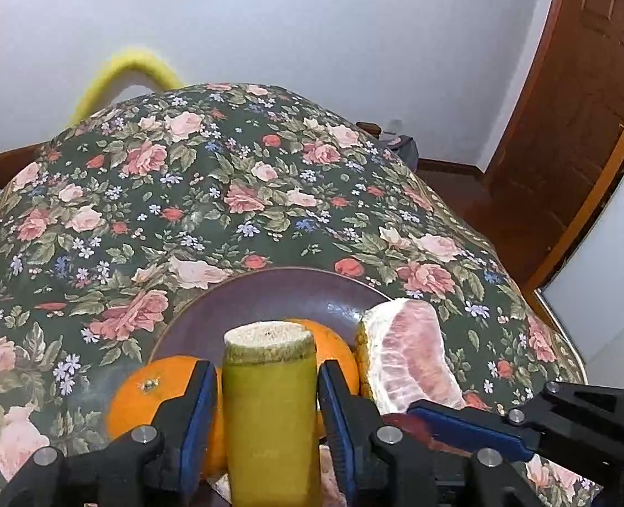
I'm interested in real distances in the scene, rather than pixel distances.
the spot at pixel 286,302 ↔ the spot at pixel 237,374 distance:
125 mm
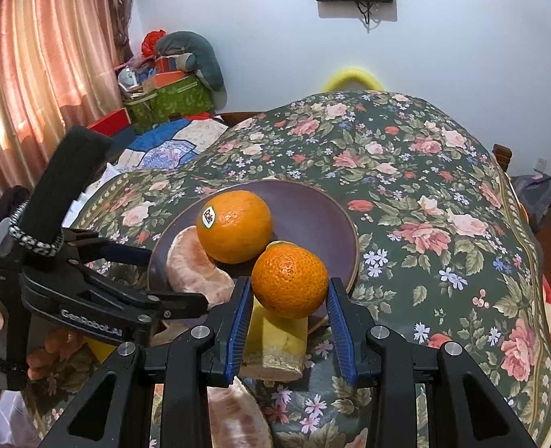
the spot at pixel 491,194 ↔ the spot at pixel 248,343 distance:
414 mm
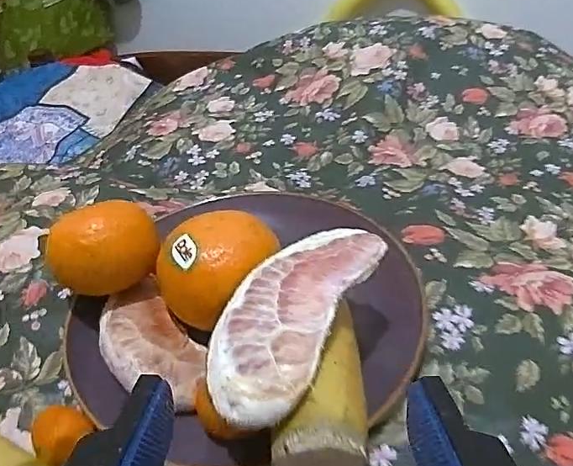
the spot at pixel 503,114 ↔ the spot at pixel 143,323 distance:
430 mm
